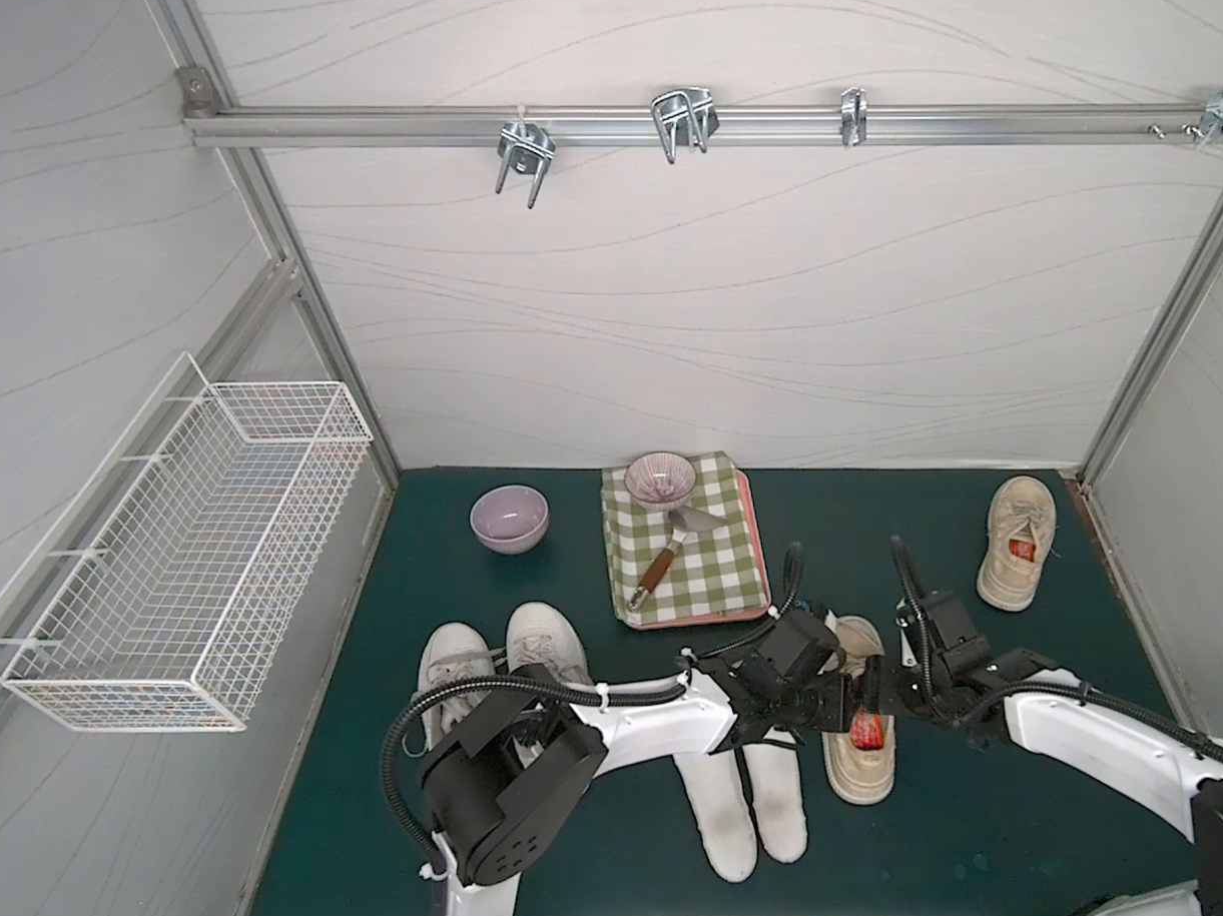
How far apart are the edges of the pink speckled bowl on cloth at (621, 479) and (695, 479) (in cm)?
11.9
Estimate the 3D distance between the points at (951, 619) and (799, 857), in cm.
33.7
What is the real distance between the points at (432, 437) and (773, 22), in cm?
77.3
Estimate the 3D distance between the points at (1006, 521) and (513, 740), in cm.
82.3
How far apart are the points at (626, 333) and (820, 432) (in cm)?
36.5
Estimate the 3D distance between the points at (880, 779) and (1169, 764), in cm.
39.6
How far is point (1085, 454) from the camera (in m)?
1.237
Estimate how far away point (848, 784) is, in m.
0.863
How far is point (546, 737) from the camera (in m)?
0.537
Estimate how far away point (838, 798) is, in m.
0.881
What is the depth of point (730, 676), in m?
0.703
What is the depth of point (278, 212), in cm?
89.4
